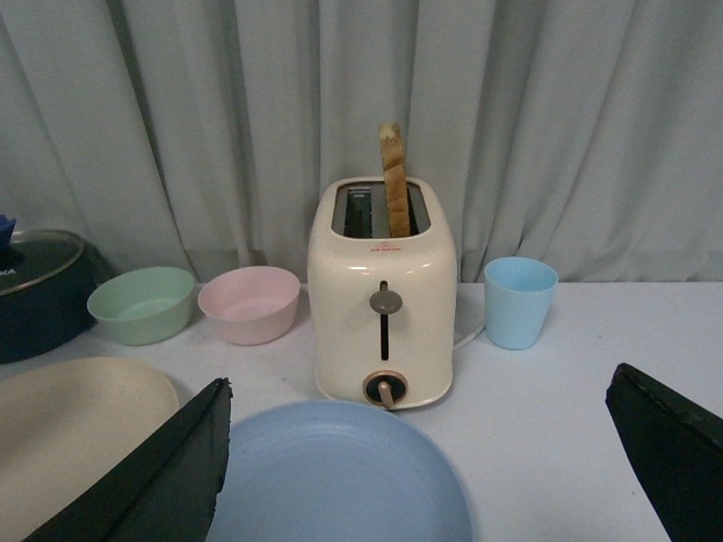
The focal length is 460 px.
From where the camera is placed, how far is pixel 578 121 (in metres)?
0.49

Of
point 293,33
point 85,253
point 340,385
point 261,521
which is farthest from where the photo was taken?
point 85,253

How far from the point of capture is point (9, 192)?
572 millimetres

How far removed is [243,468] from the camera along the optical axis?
37.3 cm

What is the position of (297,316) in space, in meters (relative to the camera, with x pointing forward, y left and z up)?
(0.572, 0.079, -0.056)

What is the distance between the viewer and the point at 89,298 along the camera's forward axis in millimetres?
530

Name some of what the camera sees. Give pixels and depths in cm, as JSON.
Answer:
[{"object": "light blue plate", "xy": [340, 476], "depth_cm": 36.7}, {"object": "toaster", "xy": [384, 290], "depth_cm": 34.7}]

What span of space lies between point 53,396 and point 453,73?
0.51 metres

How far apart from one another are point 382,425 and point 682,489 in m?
0.33

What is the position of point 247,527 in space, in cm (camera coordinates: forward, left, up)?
(33.2, 8.3, -18.7)

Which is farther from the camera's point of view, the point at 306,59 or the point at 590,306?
the point at 590,306

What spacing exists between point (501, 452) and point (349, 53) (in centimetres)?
40.0

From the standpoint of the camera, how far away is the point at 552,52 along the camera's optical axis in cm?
45.4

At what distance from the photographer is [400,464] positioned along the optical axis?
1.216 feet

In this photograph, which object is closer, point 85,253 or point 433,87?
point 433,87

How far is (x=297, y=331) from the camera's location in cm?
54.7

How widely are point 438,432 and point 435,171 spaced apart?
278 mm

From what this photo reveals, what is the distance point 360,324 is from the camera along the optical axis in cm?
37.2
